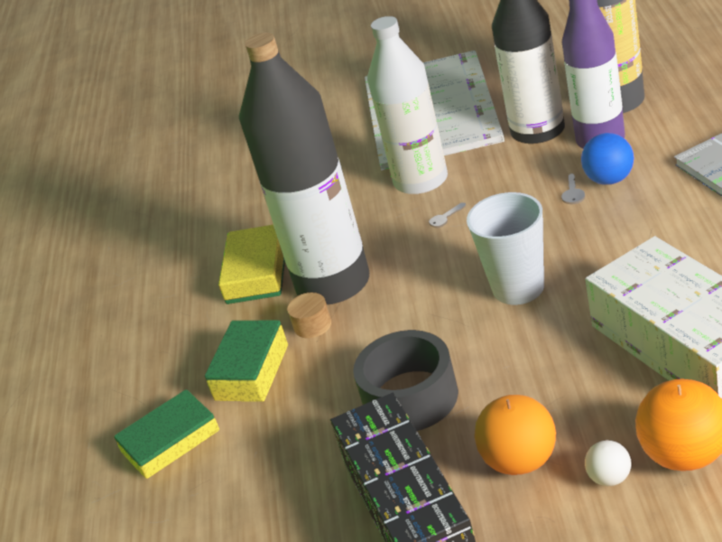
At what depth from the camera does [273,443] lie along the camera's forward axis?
126.8 centimetres

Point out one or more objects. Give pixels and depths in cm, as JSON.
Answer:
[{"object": "cylinder", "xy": [310, 315], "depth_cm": 136.7}, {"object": "cup", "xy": [512, 253], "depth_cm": 129.8}]

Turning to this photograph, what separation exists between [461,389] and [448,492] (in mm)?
203

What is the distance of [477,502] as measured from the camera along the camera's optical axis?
1.15 metres

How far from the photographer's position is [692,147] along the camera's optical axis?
148.0 cm

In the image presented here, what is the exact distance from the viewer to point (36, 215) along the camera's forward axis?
5.626 feet

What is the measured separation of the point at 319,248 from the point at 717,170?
45.9 centimetres

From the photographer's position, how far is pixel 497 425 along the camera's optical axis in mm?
1130

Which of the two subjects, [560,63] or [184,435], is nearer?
[184,435]

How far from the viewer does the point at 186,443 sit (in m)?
1.28

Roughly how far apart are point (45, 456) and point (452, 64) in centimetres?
79.1

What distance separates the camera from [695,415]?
1080 mm

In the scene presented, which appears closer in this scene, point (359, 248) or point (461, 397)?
point (461, 397)

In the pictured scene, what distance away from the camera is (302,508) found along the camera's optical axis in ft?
3.91

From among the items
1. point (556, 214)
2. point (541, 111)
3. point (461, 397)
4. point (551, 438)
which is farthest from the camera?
point (541, 111)

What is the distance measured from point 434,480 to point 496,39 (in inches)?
24.68

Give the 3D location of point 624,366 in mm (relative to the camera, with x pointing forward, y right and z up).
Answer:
(1243, 256, -93)

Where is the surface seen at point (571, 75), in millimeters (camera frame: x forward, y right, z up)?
(1490, 246, 228)
